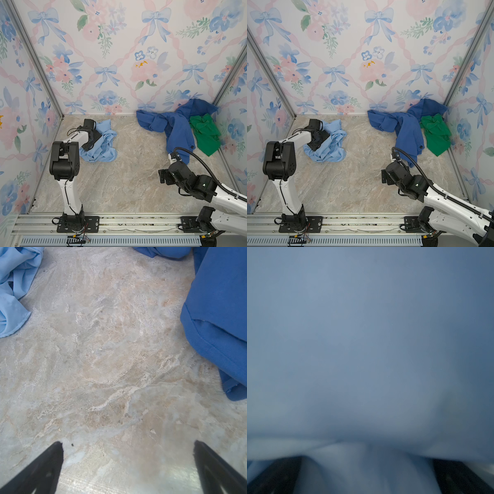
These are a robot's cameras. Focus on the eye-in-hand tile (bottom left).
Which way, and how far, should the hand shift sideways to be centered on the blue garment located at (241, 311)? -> 5.6 in to the right
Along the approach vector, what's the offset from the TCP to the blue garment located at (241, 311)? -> 5.0 in
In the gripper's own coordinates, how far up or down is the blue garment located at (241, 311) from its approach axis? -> 2.8 in up
